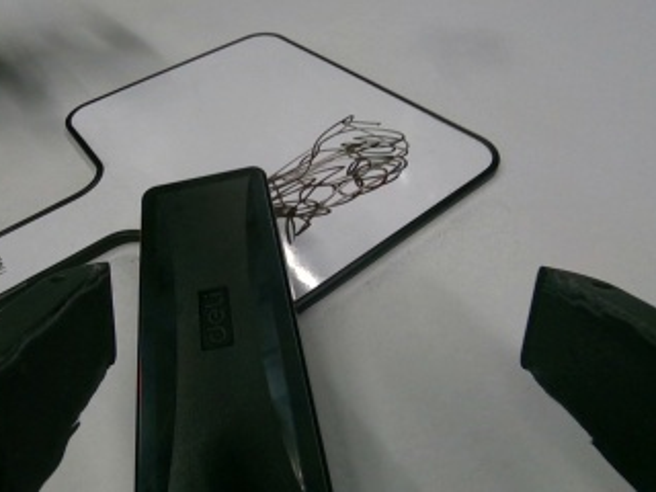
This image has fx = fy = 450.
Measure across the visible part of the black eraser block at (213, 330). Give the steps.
Physical span ≈ 4.8 cm
Opposite edges: (140, 330), (296, 330)
Span in the image = 296 - 140 = 156 px
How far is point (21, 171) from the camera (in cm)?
25.0
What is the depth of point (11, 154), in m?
0.262
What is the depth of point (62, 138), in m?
0.268
